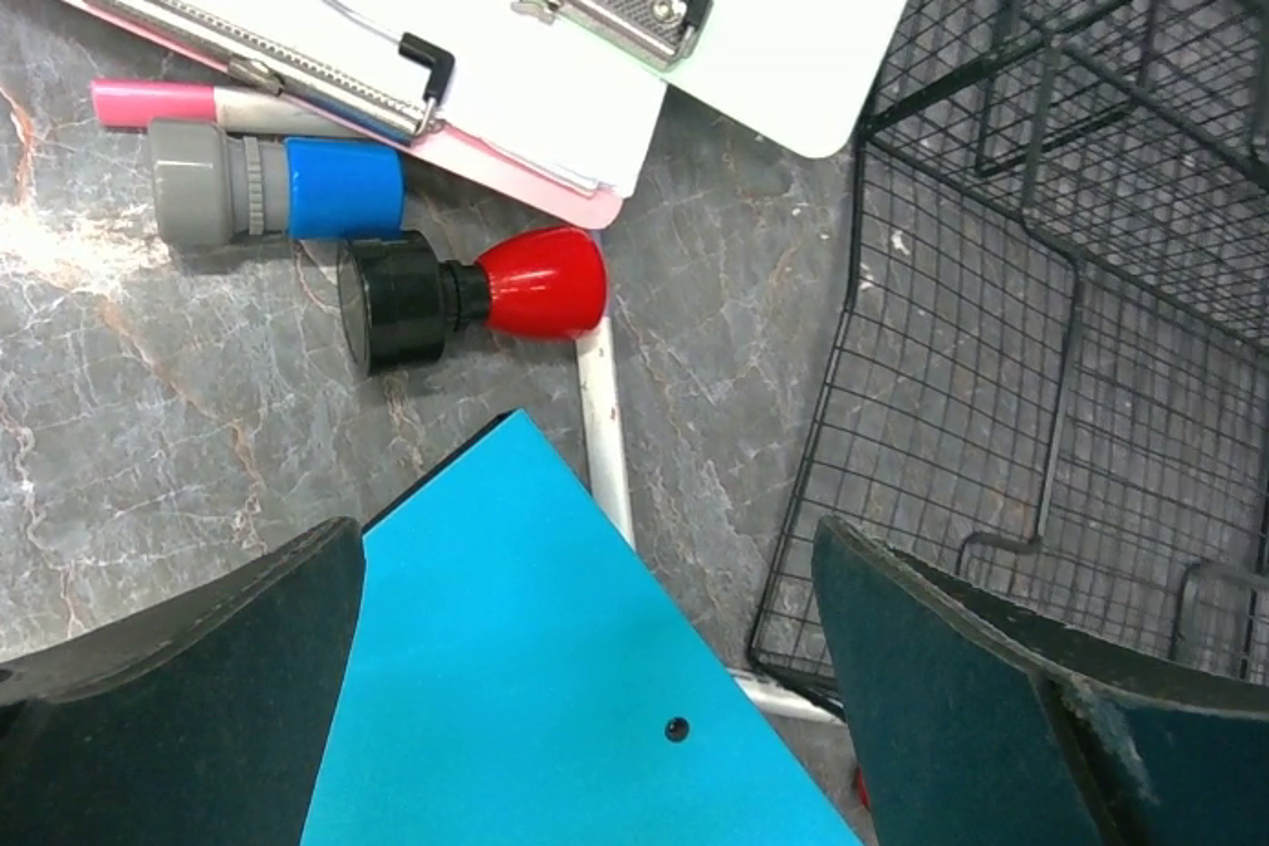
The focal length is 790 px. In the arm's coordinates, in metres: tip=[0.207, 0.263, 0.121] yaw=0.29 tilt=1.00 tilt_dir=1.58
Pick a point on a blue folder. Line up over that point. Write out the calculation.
Blue folder: at (504, 770)
Where the gripper would land: (472, 515)
Gap right in the picture ≈ 0.012 m
Gap up in the picture ≈ -0.076 m
Picture right, in the arm's axes = (cos(yaw), sin(yaw)) = (cos(0.29), sin(0.29)) = (0.958, 0.286)
Picture up, in the arm's axes = (-sin(yaw), cos(yaw)) = (-0.286, 0.958)
Move = gap right × picture right + gap up × picture up = 0.012 × (0.958, 0.286) + (-0.076) × (-0.286, 0.958) = (0.033, -0.069) m
Target = tip + move = (0.207, 0.263) + (0.033, -0.069) = (0.240, 0.194) m
Distance to move = √(0.033² + (-0.069)²) = 0.076 m
Lined up to begin with (within 0.02 m)? 0.076 ≥ 0.02, so no
